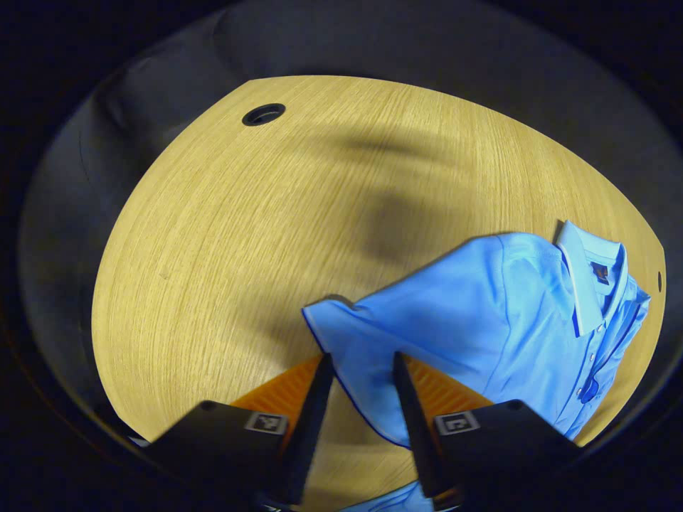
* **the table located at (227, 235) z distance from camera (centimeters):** 18
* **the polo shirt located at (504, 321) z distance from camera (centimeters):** 13
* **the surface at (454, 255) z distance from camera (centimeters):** 15
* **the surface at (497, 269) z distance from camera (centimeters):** 14
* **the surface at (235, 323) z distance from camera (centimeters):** 15
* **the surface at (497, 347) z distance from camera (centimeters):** 13
